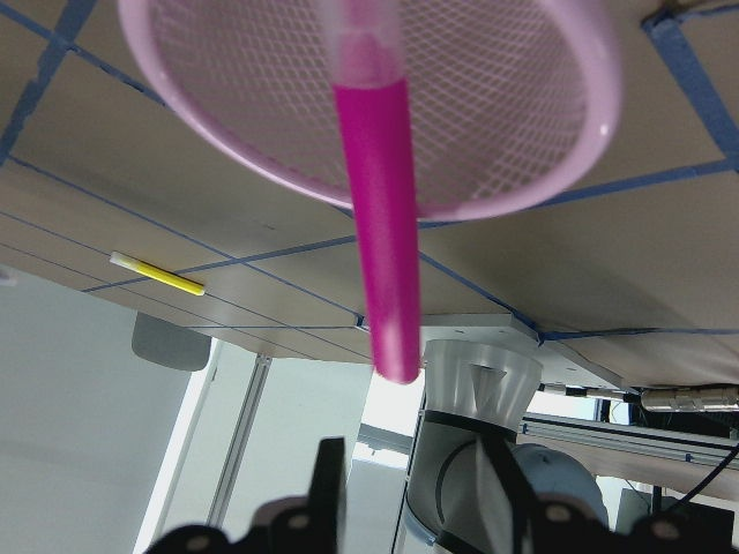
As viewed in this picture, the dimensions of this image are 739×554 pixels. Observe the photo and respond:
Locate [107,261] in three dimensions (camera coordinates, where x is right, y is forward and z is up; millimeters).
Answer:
(-384, 781, 23)

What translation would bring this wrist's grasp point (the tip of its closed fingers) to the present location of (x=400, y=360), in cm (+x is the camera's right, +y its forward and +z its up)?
(-0.2, 2.2, 2.9)

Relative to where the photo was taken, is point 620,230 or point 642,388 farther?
point 642,388

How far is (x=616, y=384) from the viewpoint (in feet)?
2.24

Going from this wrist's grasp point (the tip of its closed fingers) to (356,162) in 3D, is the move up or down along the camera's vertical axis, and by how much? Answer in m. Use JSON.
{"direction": "up", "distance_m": 0.085}

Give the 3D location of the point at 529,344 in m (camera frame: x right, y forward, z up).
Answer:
(0.171, 0.584, -0.073)

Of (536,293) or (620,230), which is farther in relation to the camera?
(536,293)

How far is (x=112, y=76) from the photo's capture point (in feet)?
0.99

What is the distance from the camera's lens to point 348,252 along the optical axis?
1.591 ft

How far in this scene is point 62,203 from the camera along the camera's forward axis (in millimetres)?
558

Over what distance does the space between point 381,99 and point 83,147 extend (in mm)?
368

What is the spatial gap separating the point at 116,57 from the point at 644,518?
0.31m

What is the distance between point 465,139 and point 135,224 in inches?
19.94

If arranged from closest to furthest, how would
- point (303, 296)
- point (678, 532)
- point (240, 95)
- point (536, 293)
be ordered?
point (678, 532)
point (240, 95)
point (536, 293)
point (303, 296)

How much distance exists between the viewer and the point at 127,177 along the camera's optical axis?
0.44 metres

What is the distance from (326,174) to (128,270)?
0.75m

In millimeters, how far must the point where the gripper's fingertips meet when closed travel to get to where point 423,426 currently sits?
513

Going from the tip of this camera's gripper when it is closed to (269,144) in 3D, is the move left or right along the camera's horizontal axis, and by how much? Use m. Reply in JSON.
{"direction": "left", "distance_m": 0.038}

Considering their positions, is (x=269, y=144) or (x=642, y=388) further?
(x=642, y=388)

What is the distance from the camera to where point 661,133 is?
235 millimetres

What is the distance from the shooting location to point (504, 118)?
0.13 metres

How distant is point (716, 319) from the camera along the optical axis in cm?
42.1

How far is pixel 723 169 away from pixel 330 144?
0.20 m

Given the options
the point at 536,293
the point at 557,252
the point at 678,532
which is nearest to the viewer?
the point at 678,532

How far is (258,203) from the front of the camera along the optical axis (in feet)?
1.40

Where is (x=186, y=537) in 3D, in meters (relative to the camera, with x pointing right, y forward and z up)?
(-0.036, 0.103, -0.050)

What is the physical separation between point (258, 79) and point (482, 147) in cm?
5.8
